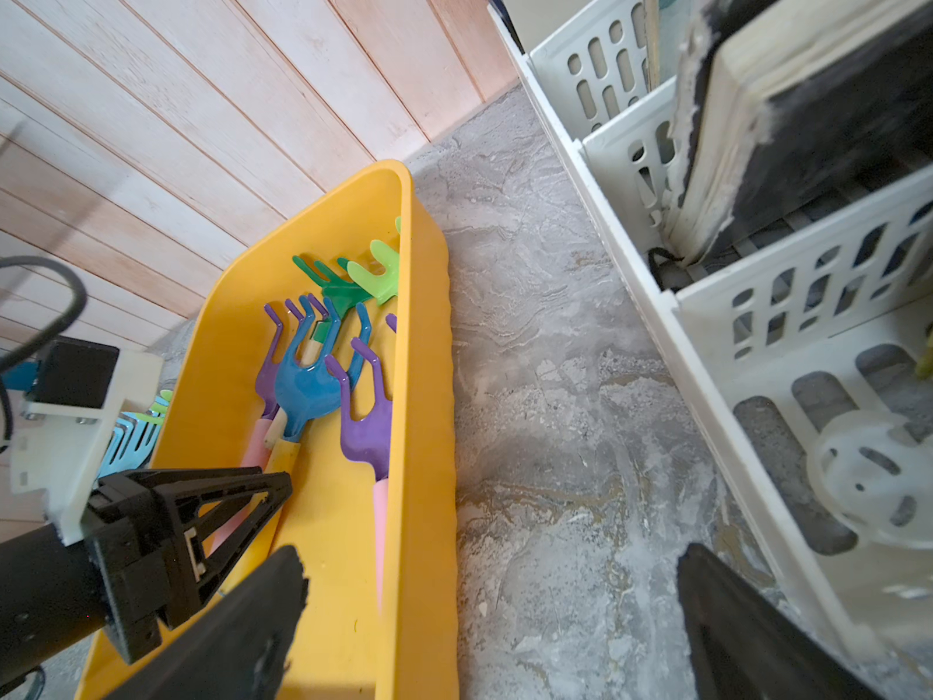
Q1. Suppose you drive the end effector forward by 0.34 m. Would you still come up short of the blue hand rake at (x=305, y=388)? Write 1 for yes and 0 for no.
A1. 0

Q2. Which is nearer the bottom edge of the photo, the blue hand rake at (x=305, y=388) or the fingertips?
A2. the fingertips

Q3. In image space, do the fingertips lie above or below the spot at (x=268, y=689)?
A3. above

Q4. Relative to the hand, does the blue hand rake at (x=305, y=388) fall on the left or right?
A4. left

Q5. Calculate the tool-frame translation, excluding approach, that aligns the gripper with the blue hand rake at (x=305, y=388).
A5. 0.157 m to the left, 0.083 m down

